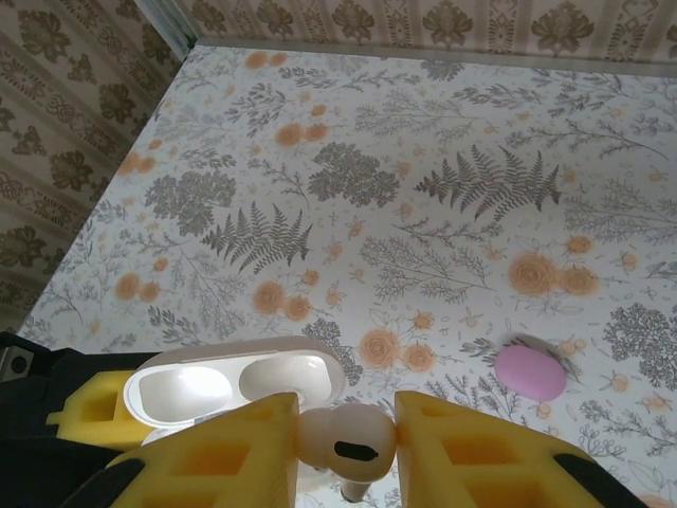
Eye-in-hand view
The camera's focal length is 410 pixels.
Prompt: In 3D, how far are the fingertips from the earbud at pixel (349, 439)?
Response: approx. 0.008 m

